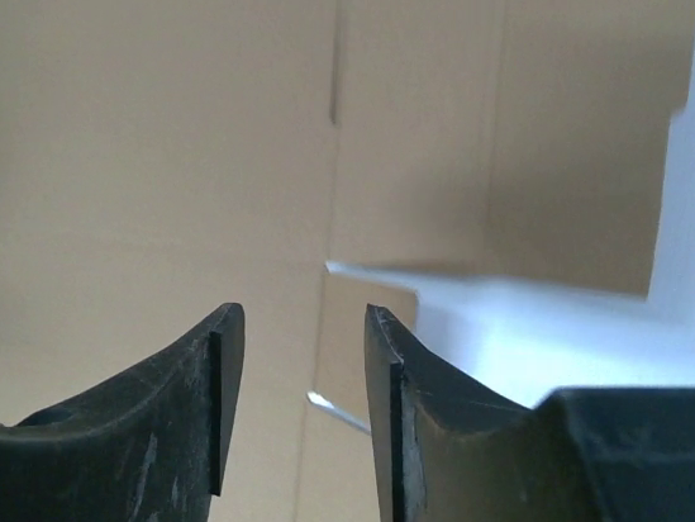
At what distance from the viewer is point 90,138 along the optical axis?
0.267m

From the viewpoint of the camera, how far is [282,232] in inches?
9.47

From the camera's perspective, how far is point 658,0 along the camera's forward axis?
7.85 inches

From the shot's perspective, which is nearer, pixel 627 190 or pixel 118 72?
pixel 627 190

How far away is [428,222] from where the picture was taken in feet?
0.734

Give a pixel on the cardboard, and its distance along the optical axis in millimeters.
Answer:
[94, 141], 266 millimeters

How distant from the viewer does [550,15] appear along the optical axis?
0.686 ft

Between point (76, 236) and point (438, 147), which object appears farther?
point (76, 236)

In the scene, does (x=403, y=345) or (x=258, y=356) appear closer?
(x=403, y=345)

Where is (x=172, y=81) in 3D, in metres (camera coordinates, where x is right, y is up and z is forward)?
(-0.083, 0.084, 0.253)

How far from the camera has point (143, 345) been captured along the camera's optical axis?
26.2 centimetres

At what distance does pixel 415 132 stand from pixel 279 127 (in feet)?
0.198

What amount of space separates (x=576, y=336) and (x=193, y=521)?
0.528ft

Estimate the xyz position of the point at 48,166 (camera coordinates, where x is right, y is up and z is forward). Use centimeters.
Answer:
(-15.4, 4.9, 27.4)

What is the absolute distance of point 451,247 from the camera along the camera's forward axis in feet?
0.727

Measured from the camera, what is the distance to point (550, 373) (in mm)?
213

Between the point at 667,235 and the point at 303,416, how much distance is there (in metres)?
0.160

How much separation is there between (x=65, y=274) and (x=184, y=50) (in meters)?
0.127
